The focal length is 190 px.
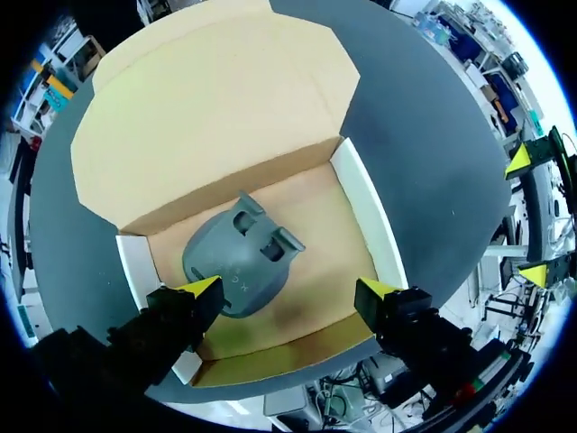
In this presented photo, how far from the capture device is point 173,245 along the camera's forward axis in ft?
0.463

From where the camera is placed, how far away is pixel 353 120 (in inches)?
6.73

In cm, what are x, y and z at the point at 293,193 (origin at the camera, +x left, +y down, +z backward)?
(-0.3, -1.5, -15.4)

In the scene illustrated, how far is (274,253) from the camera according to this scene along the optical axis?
0.421 ft

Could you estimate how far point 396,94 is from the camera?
0.602 feet

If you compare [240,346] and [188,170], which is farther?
[240,346]

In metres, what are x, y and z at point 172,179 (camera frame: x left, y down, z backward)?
(0.075, -0.021, -0.105)

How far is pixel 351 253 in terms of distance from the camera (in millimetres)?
151

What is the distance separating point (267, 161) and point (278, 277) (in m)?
0.080

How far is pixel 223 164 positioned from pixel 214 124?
0.088 ft

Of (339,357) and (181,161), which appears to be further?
(339,357)

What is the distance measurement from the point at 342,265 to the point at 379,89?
209mm

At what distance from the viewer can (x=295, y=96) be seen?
0.109 metres

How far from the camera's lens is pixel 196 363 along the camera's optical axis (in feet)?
0.393

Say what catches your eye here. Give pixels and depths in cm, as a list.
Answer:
- box (363, 209): 13.6 cm
- metal phone stand (237, 261): 12.3 cm

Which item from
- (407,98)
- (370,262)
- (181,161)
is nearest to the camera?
(181,161)

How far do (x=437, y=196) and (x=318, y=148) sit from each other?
0.511 ft

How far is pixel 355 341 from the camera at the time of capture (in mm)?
113
